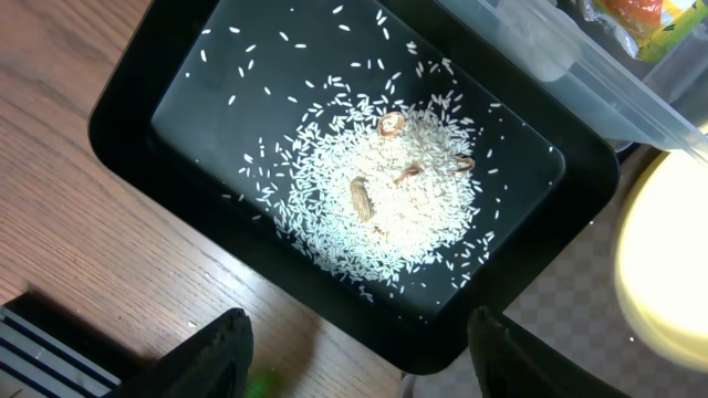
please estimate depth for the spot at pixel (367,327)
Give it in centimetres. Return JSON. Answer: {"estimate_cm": 25.0}
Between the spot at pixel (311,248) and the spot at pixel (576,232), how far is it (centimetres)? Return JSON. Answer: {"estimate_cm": 17.1}
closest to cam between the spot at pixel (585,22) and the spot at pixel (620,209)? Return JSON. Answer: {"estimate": "spot at pixel (585,22)"}
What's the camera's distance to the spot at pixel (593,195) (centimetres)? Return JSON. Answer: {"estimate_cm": 21.3}
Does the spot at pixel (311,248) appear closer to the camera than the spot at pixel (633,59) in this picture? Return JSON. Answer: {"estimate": false}
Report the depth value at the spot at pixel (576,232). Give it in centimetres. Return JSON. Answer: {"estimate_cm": 21.0}
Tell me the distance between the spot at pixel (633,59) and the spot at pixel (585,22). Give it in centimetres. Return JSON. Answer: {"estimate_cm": 3.2}
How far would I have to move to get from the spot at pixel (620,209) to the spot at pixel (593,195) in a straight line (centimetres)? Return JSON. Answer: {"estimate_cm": 5.0}
